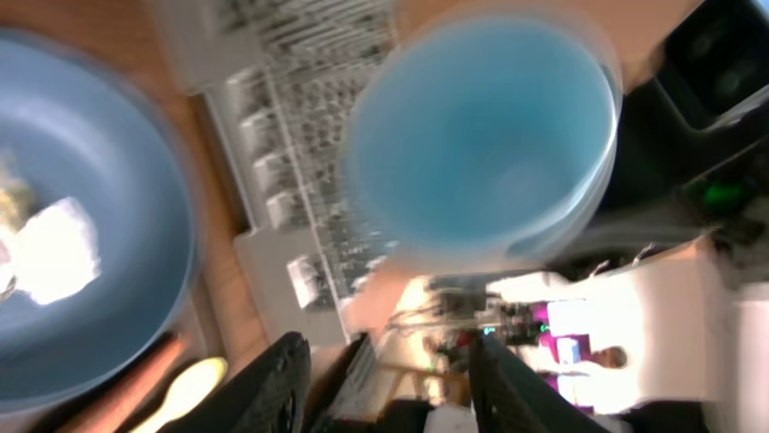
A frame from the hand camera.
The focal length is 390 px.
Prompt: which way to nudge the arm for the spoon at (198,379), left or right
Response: left

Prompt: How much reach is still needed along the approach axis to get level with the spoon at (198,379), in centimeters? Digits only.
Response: 17.5

